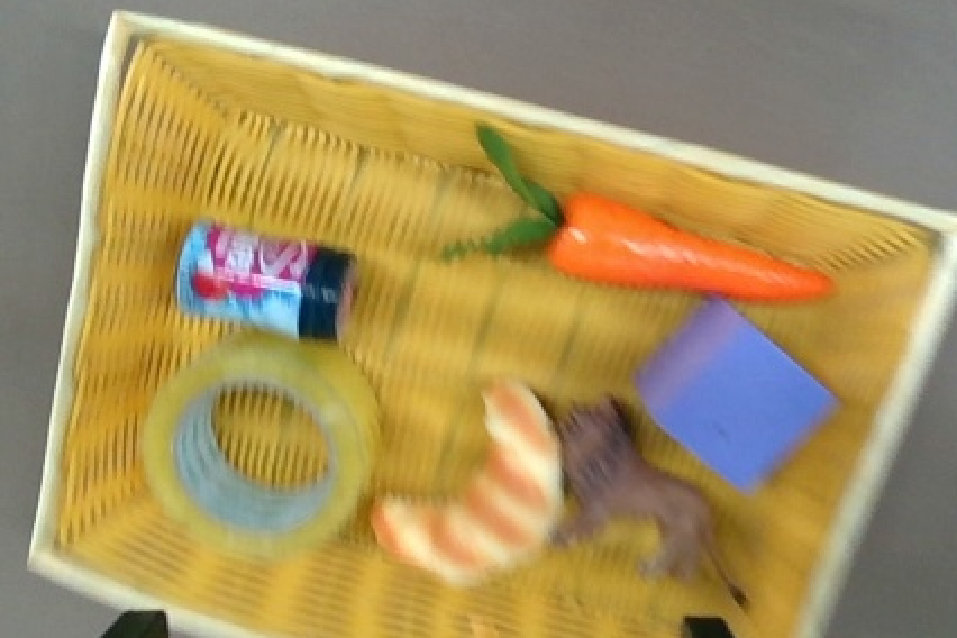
**Question:** The tape at <248, 517> — how wide is it in reality?
A: 11 centimetres
B: 21 centimetres
**Answer:** A

**Question:** Can you tell how far the yellow basket at <272, 138> is from the camera?
A: 44 centimetres
B: 114 centimetres
C: 183 centimetres
D: 71 centimetres
**Answer:** A

**Question:** What's the z-distance of the tape at <248, 517> from the camera?
A: 75 centimetres
B: 27 centimetres
C: 45 centimetres
**Answer:** C

